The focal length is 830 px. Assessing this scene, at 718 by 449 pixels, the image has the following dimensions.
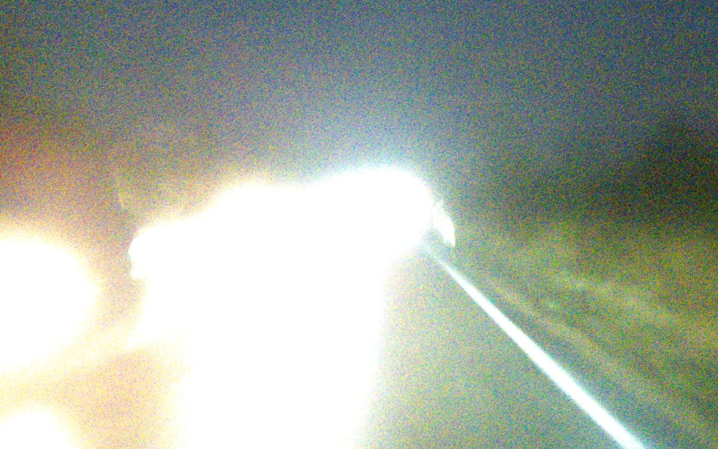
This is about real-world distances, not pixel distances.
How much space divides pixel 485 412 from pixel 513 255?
23.4 m

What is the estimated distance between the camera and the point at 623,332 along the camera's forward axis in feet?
35.5

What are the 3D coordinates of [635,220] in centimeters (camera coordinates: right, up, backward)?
(583, 7, -1716)

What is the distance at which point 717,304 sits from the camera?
1293 cm

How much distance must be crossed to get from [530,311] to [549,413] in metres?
6.56

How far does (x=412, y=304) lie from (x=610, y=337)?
355cm

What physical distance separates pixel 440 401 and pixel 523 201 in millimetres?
31560

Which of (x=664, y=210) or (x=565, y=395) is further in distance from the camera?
(x=664, y=210)

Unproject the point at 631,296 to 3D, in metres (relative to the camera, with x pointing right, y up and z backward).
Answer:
(5.06, -1.29, -15.16)

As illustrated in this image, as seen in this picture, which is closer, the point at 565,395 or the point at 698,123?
the point at 565,395

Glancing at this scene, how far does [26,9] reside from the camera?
2139 centimetres

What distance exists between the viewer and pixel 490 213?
39.8m

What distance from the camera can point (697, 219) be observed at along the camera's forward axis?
1371cm

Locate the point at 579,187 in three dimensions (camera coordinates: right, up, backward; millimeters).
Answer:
(6547, 1040, -24188)

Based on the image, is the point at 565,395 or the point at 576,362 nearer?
the point at 565,395

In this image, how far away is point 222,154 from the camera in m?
49.7

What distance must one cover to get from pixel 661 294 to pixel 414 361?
856 centimetres

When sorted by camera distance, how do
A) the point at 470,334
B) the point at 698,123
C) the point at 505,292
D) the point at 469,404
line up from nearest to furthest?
the point at 469,404 < the point at 470,334 < the point at 698,123 < the point at 505,292

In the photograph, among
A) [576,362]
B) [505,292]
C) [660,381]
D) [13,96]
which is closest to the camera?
[660,381]

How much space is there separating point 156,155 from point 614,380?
2837 centimetres

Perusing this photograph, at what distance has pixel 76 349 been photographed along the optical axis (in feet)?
27.7

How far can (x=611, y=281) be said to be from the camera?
57.2 feet

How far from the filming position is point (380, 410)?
6.48 meters
